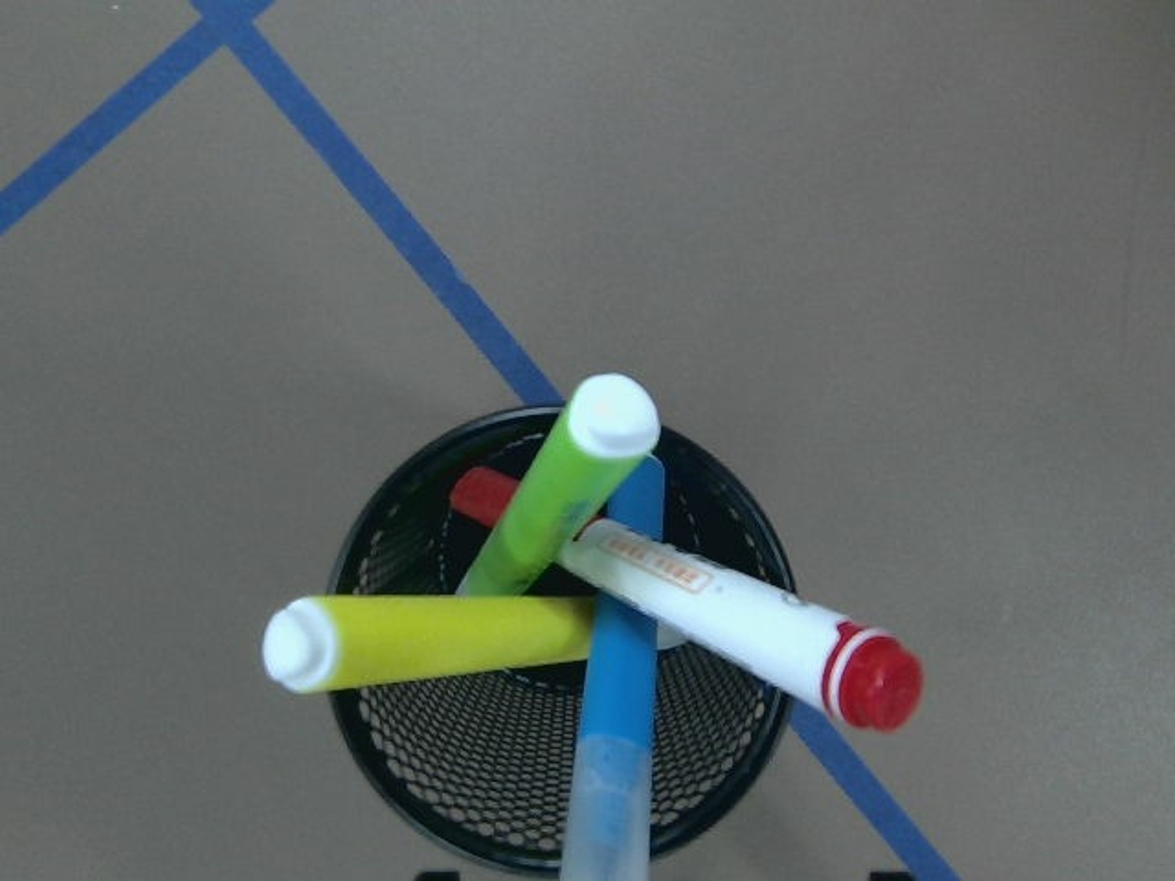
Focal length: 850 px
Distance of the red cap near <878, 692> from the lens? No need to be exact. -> 13cm
